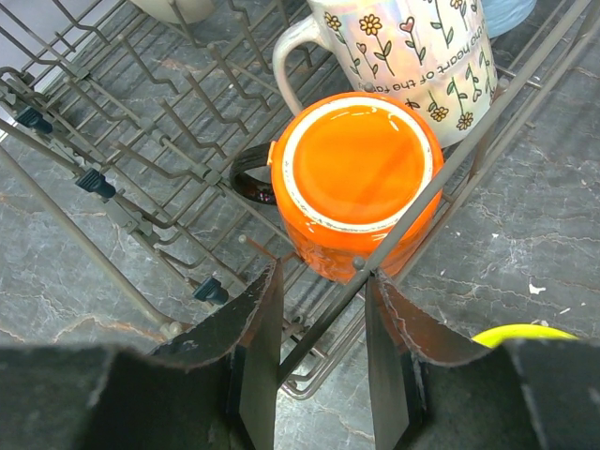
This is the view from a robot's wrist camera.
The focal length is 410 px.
### What lateral direction should the gripper take to retreat from the white patterned mug @ (x=409, y=46)?
A. right B. left
B.

### Would the orange mug @ (x=354, y=159) be close enough for the gripper fingertips to reach if they can move at most 10cm in a straight line?
A. Yes B. No
A.

### For reaching the orange mug @ (x=354, y=159), does the white patterned mug @ (x=409, y=46) go up or down in the picture?
A. down B. up
A.

